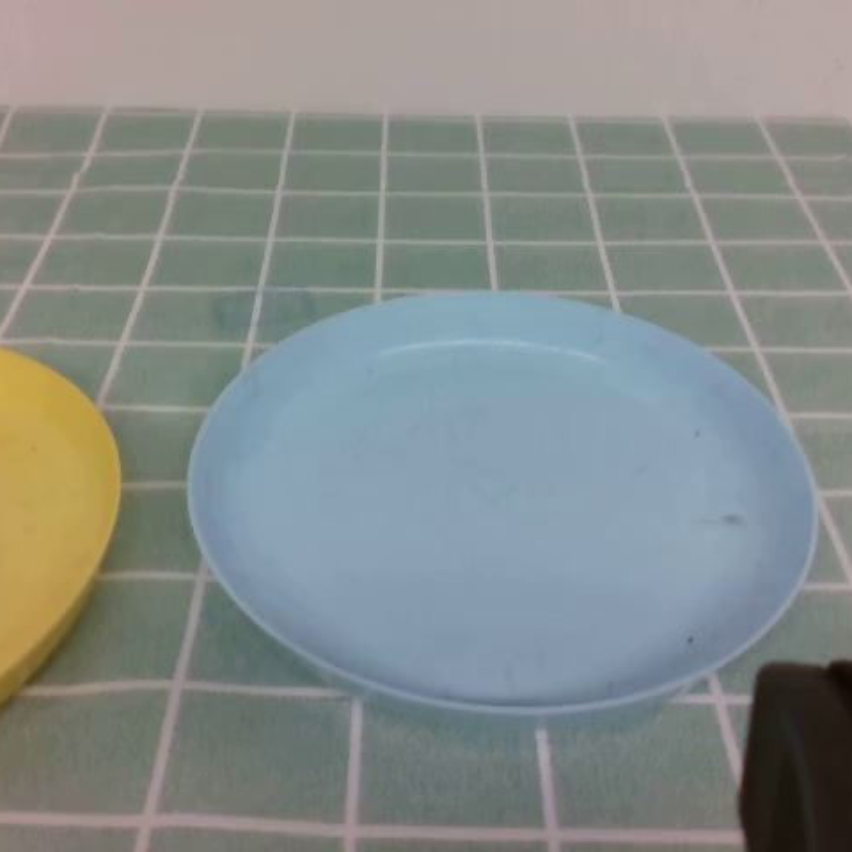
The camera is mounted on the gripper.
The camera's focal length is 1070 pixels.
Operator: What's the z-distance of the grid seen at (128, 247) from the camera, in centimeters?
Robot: 45 cm
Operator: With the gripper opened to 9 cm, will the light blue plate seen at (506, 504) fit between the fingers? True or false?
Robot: false
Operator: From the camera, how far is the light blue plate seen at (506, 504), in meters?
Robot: 0.34 m
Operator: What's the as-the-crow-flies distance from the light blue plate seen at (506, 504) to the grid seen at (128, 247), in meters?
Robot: 0.21 m
